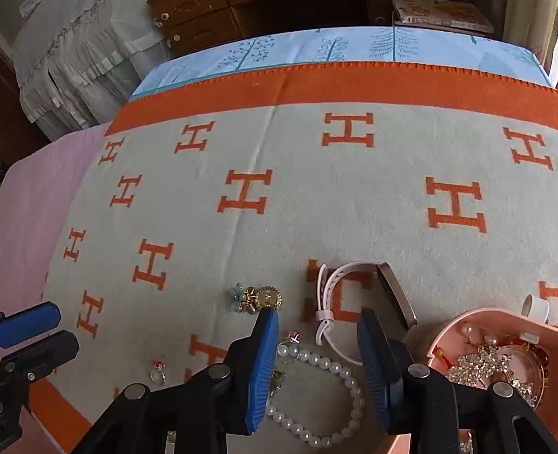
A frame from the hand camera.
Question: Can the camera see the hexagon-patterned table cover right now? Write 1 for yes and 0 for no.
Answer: 0

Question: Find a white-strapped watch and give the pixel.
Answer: column 349, row 286

